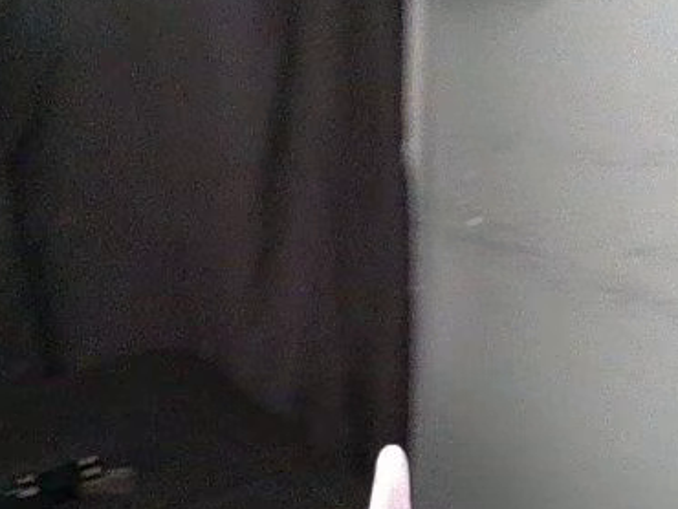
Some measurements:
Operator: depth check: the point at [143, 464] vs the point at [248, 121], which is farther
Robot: The point at [248, 121].
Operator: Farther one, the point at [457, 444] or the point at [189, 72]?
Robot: The point at [457, 444].
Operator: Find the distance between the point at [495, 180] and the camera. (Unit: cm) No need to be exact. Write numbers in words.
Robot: Eighty-eight centimetres.
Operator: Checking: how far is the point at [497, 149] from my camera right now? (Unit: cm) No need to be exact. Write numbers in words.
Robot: Eighty-seven centimetres.
